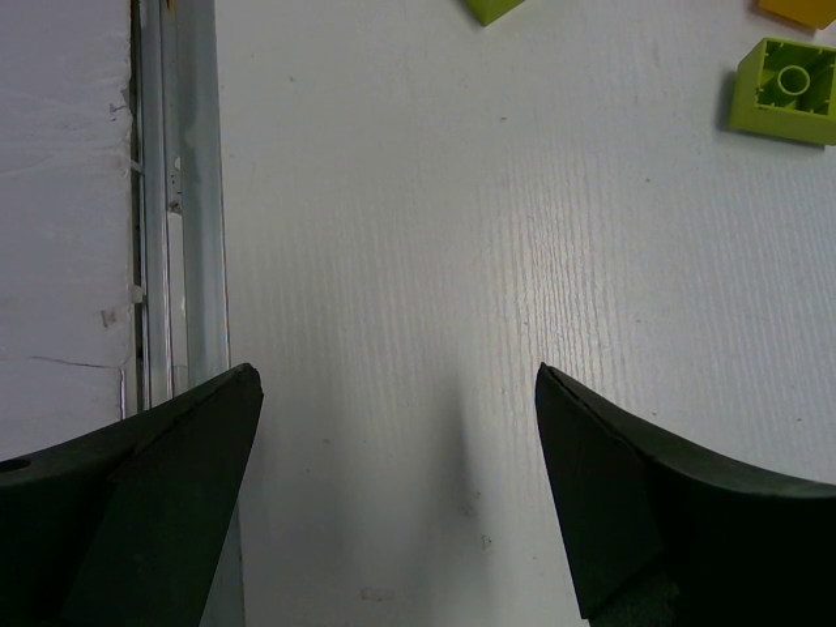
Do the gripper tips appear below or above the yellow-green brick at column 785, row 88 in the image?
below
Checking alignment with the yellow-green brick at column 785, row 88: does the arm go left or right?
right
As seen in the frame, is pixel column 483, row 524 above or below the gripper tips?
below
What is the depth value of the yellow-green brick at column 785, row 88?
22.3 centimeters
